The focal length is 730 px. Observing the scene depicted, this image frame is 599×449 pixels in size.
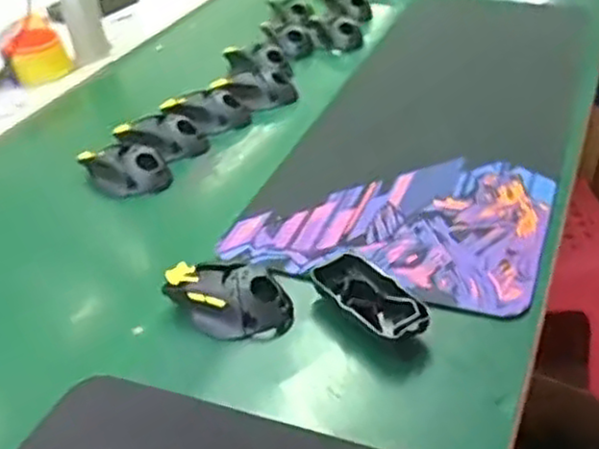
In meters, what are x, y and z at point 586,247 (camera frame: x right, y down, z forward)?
(0.469, 0.040, 1.139)

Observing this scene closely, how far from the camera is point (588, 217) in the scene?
117.0 cm

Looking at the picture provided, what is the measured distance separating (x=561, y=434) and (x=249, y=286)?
533 millimetres

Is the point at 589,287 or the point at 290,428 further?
the point at 589,287

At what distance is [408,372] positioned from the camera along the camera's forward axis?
1.847 feet

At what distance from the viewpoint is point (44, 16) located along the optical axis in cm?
111.2

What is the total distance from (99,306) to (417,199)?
0.685 metres

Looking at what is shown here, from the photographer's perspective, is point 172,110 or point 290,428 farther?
point 172,110

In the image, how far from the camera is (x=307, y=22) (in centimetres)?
118.6

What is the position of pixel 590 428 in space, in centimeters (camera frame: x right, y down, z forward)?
(38.4, 26.9, 89.9)

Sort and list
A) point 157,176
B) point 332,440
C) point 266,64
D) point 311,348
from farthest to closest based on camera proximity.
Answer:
point 266,64
point 157,176
point 311,348
point 332,440

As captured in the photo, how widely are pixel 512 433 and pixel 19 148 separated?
0.895 meters

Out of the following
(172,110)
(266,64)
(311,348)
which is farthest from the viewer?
(266,64)

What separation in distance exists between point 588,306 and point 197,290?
30.19 inches

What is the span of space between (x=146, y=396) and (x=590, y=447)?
62.2cm

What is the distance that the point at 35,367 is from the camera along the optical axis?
1.183 m

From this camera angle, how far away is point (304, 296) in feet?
2.079

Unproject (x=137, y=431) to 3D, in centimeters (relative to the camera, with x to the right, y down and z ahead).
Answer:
(-11.4, 15.0, 52.2)

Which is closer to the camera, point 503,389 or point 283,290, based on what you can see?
point 503,389

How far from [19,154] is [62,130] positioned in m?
0.073

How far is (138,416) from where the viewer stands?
0.531 m

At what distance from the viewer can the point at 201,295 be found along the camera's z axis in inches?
24.30

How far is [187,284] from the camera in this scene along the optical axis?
63.4cm
